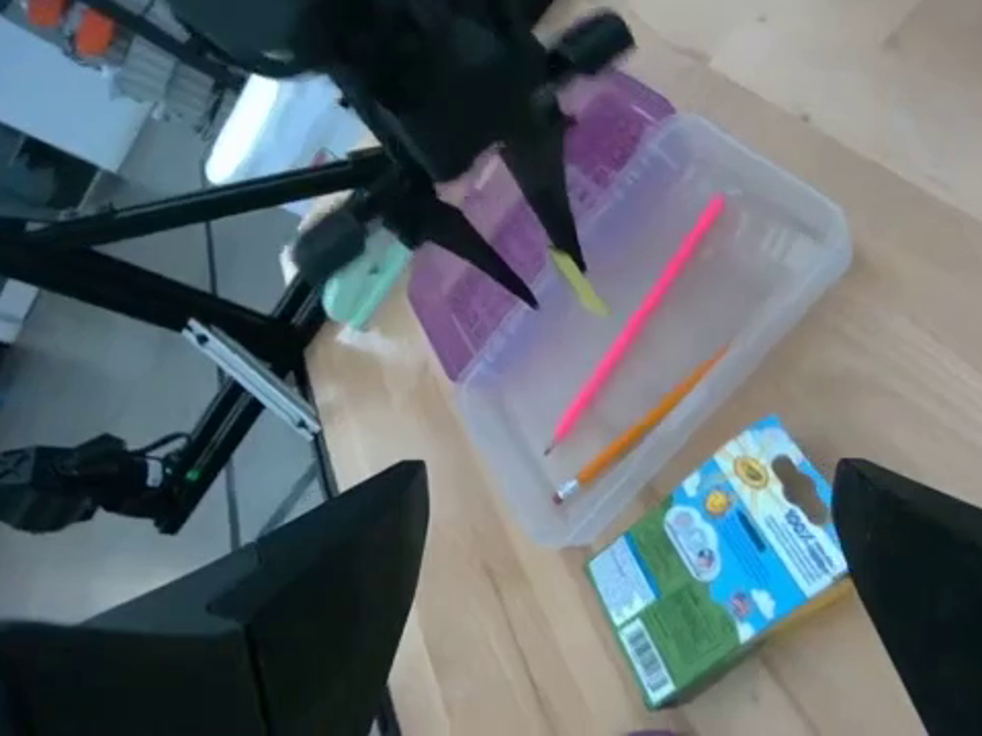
Along the approach vector, what's the offset from the TCP to the orange pencil at x=573, y=487 (inches)?
Answer:
8.8 inches
Need the left-right offset of the orange pencil at x=573, y=487 wrt the fingertips. In inches, please.
Answer:
0.2 inches left
Moving forward 6 inches along where it's aimed, does the hand stay short of the pink pencil at x=696, y=234? (yes/no)
Answer:
yes
up or down in the cam view to aim at the orange pencil at x=573, y=487
Answer:
down
